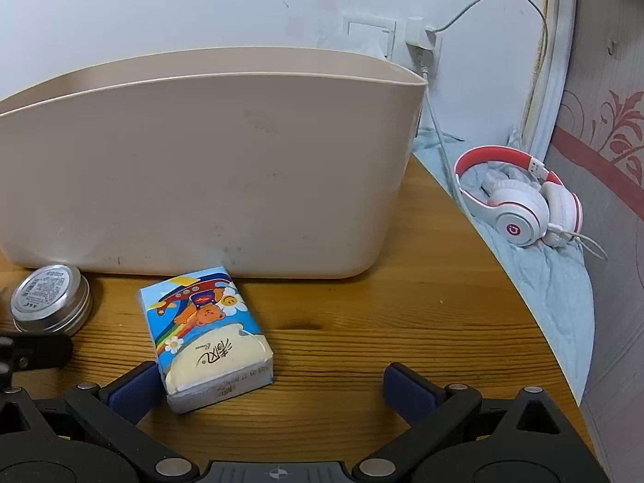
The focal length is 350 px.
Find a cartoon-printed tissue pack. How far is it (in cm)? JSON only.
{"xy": [215, 355], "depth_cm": 13.9}
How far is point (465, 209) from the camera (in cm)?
38.6
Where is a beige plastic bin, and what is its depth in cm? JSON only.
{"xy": [253, 161], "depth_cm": 13.8}
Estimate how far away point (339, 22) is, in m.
0.424
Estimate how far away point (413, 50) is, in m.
0.435
